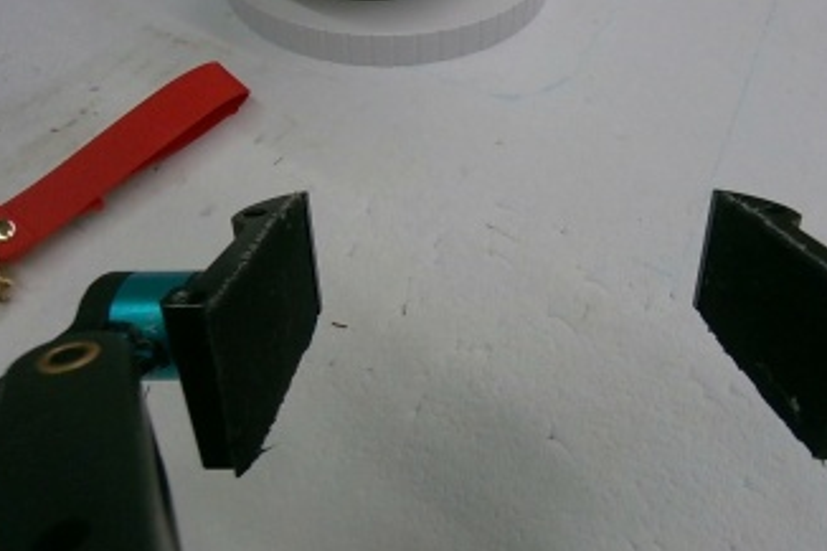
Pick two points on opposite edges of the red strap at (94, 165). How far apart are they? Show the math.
Real size ~ 1.8 cm
Endpoints: (82, 147), (111, 190)
Size in pixels = sqrt((111 - 82)**2 + (190 - 147)**2) = 52 px
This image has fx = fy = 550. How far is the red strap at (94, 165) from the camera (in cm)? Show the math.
Distance = focal length * real size / size in pixels = 550 * 1.8 / 52 = 19.0 cm
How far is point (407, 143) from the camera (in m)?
0.22
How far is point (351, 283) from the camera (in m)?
0.18
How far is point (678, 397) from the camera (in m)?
0.16
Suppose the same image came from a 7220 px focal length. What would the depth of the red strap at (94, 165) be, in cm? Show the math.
Distance = focal length * real size / size in pixels = 7220 * 1.8 / 52 = 249.9 cm
